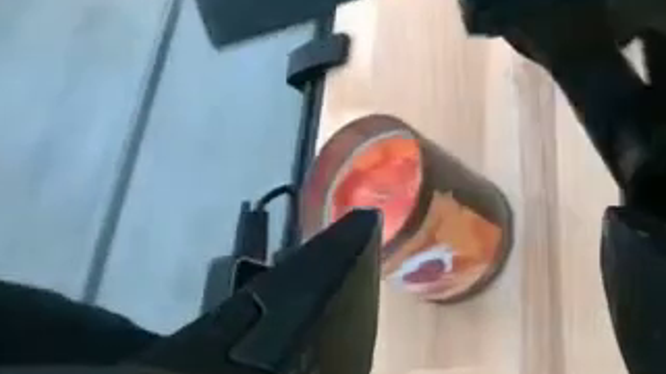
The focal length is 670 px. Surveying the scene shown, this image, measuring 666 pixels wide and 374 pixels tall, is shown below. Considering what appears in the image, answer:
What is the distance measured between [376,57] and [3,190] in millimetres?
2787

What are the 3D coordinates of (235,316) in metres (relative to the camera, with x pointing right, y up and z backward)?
(-0.010, -0.013, -0.073)

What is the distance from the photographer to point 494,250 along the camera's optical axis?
1.144 ft

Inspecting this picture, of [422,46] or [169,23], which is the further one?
[169,23]

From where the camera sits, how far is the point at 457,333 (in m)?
0.364

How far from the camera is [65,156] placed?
268.8 cm

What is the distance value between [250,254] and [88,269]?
1.998m

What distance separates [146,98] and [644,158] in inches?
96.72

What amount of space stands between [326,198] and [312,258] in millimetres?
255

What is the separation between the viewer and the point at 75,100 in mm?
2819

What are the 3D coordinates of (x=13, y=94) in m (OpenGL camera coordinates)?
(-1.448, 0.434, -3.248)

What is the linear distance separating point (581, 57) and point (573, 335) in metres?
0.220

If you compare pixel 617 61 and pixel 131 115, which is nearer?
pixel 617 61

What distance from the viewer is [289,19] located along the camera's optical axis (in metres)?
0.135

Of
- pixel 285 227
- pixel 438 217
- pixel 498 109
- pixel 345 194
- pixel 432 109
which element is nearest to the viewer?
pixel 438 217

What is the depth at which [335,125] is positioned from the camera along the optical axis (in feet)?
1.596

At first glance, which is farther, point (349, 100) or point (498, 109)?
point (349, 100)

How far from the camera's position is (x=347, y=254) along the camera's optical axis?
0.289ft

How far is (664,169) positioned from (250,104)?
6.398 feet

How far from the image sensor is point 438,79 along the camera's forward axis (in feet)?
1.431

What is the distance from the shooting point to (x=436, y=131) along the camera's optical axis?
1.384 ft

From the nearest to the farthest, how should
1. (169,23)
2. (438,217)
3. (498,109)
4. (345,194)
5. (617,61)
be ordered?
(617,61) → (438,217) → (345,194) → (498,109) → (169,23)

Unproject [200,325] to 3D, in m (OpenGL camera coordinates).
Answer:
(-0.013, -0.014, -0.072)
